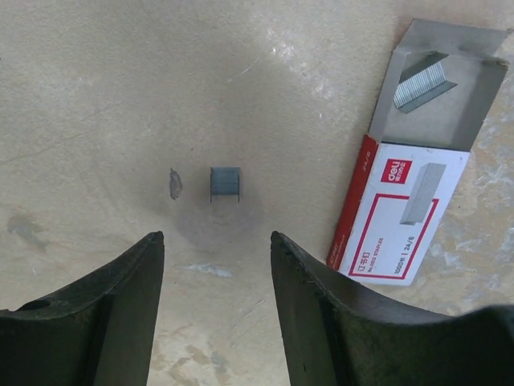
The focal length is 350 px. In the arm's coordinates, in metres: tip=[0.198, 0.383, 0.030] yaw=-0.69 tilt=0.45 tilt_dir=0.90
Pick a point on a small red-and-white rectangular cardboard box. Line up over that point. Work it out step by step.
Small red-and-white rectangular cardboard box: pixel (419, 138)
Where the gripper would land: (215, 235)
Offset right in the picture ≈ 0.086 m
Offset up in the picture ≈ 0.049 m
Picture right, in the arm's axes = (cos(yaw), sin(yaw)) = (cos(-0.69), sin(-0.69)) = (0.771, -0.637)
Picture up, in the arm's axes = (-sin(yaw), cos(yaw)) = (0.637, 0.771)
Move = offset right * picture right + offset up * picture up = 0.086 * (0.771, -0.637) + 0.049 * (0.637, 0.771) = (0.098, -0.017) m
Goal = tip + move = (0.198, 0.383) + (0.098, -0.017) = (0.296, 0.366) m
Length of the move = sqrt(0.098^2 + (-0.017)^2) = 0.099 m
Lined up before moving (within 0.02 m)? 0.099 >= 0.02, so no
